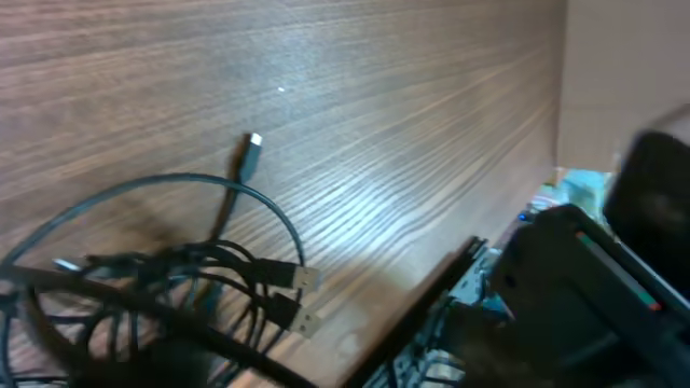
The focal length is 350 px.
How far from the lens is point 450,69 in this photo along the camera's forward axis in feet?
1.27

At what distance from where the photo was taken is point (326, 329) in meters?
0.32

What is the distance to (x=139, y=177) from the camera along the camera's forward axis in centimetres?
18.8

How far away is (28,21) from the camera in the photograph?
0.485ft

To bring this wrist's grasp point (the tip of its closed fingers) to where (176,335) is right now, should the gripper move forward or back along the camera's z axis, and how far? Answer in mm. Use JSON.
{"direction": "back", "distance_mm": 22}

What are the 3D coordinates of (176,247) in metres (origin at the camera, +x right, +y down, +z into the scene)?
(-0.101, 0.031, 0.208)

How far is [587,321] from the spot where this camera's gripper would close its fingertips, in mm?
72

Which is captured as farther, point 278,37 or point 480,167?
point 480,167

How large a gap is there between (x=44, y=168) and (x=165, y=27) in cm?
9.1

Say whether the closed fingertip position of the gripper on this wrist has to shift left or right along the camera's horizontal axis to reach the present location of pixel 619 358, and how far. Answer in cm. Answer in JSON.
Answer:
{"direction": "right", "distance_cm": 7.6}

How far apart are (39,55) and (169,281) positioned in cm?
12.8

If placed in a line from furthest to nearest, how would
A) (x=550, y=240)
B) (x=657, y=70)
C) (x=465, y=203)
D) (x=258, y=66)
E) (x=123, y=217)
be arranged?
(x=657, y=70)
(x=465, y=203)
(x=258, y=66)
(x=123, y=217)
(x=550, y=240)

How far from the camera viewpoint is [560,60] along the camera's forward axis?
65.8 cm

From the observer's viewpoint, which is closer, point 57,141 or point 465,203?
point 57,141

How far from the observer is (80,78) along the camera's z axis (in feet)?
0.53

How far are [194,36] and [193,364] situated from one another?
179 mm

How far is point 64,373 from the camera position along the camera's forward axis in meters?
0.17

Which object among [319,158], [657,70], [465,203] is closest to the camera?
[319,158]

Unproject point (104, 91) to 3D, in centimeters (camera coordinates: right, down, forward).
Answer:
(-11.9, -5.1, 17.0)

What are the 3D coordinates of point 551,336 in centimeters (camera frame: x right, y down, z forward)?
(6.3, 4.3, 10.6)

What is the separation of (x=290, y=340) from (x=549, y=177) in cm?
67.9

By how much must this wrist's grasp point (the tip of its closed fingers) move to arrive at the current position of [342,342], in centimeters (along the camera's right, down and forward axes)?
(-0.2, 10.9, 24.3)

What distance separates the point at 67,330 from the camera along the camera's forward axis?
6.86 inches

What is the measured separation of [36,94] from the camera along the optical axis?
15.3 cm

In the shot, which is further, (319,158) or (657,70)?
(657,70)

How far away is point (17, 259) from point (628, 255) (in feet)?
0.81

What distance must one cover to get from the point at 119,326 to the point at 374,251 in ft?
0.73
